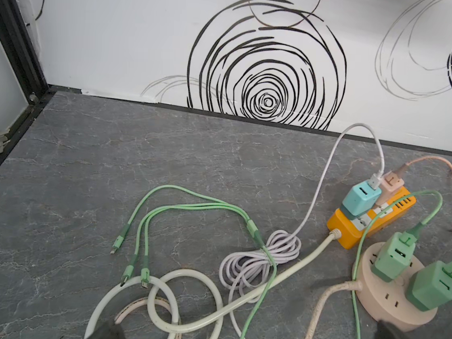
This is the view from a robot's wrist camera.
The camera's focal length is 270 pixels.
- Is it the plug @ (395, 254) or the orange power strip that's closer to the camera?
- the plug
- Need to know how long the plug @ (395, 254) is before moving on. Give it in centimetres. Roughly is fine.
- 6 centimeters
